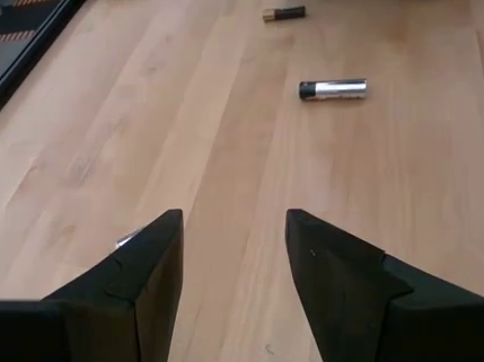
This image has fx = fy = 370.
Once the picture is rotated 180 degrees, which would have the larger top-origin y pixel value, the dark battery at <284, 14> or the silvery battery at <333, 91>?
the dark battery

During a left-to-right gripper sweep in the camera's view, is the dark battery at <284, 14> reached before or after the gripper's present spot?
after

